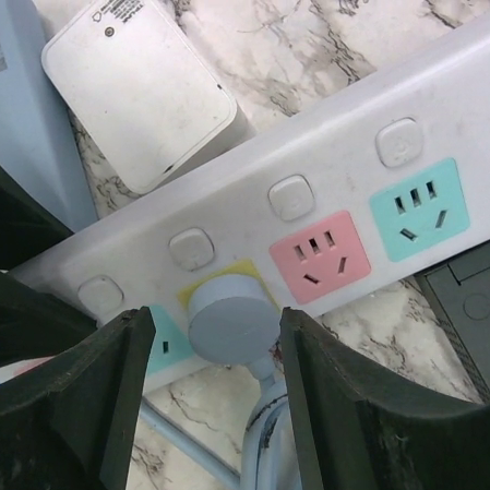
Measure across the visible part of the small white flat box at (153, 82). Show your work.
True span ≈ 6.9 cm
Edge pixels: (86, 131), (197, 51)
Span in the image = √((197 - 86)² + (131 - 51)²) = 137 px
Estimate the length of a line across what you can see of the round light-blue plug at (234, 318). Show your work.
True span ≈ 3.7 cm
Edge pixels: (234, 274), (234, 363)
Span in the image = 363 - 274 = 89 px
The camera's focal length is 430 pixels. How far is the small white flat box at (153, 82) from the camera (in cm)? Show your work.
Depth = focal length × true span / span in the image = 430 × 6.9 / 137 = 21.7 cm
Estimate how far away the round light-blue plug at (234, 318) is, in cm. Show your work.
Depth = focal length × true span / span in the image = 430 × 3.7 / 89 = 17.9 cm
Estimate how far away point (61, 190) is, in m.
0.216
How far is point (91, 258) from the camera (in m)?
0.163
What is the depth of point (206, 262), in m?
0.165
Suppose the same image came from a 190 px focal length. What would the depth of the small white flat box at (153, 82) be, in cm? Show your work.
Depth = focal length × true span / span in the image = 190 × 6.9 / 137 = 9.6 cm
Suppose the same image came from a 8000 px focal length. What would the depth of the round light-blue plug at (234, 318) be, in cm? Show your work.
Depth = focal length × true span / span in the image = 8000 × 3.7 / 89 = 332.6 cm
